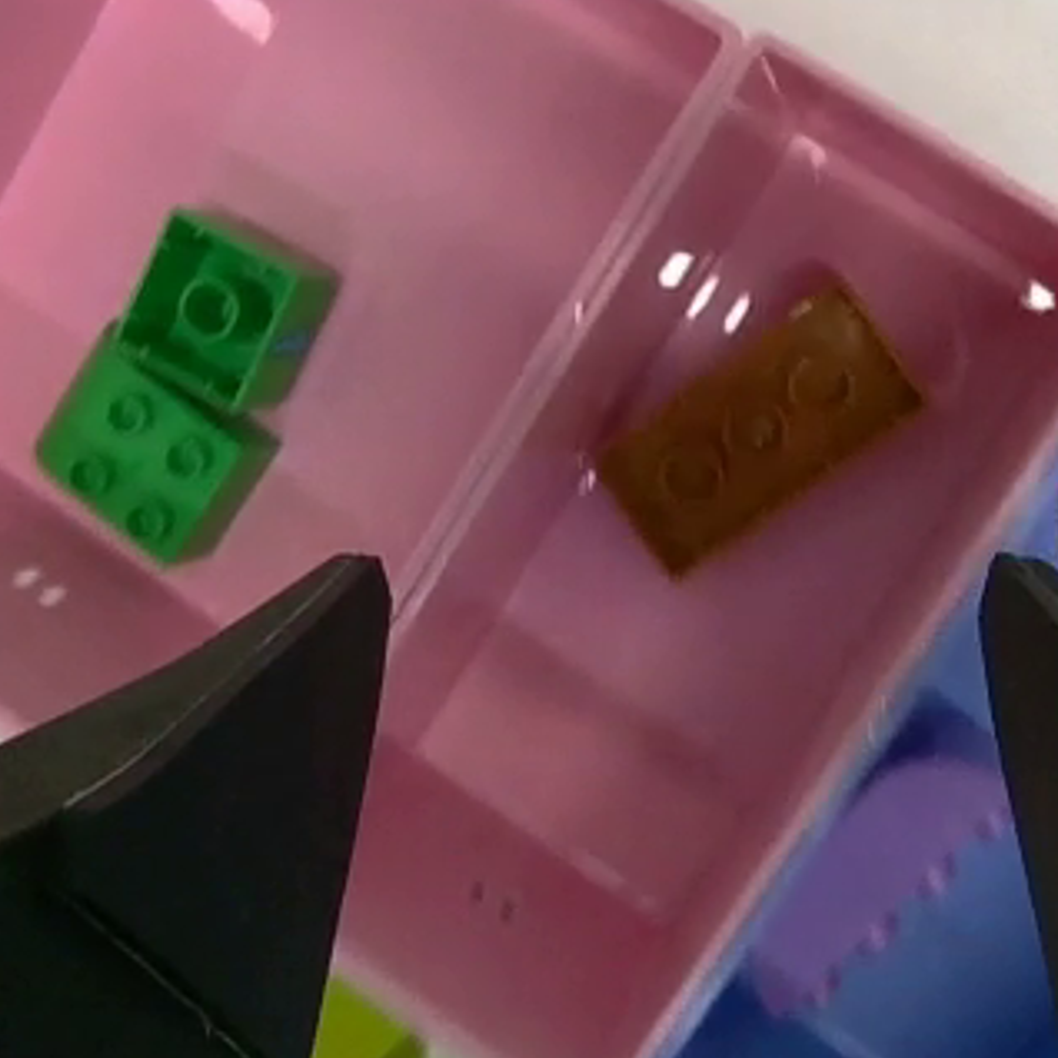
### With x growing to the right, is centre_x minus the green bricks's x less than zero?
no

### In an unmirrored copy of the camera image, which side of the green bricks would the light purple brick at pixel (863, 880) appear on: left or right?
right

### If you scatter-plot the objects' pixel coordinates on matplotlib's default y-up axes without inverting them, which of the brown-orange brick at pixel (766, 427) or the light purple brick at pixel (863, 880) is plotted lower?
the brown-orange brick

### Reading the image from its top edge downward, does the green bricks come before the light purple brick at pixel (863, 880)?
yes

